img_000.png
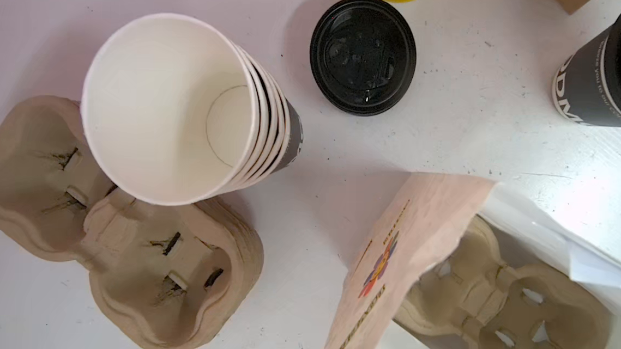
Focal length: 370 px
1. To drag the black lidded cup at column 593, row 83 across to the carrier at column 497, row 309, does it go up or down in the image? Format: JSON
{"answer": "down"}
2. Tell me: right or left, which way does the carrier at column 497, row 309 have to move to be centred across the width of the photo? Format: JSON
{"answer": "left"}
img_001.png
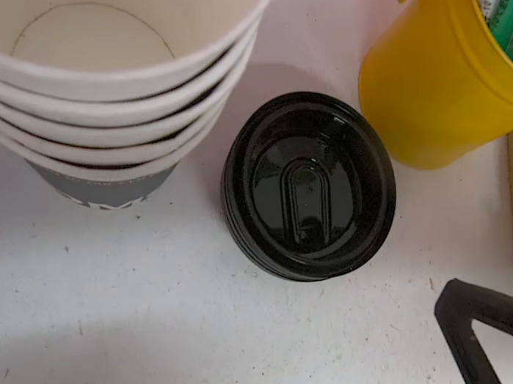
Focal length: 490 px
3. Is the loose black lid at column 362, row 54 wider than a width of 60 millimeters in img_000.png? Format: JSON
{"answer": true}
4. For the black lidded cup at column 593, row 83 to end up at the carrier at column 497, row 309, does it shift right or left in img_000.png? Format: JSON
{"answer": "left"}
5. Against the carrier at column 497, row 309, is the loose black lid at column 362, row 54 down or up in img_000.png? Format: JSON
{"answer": "up"}
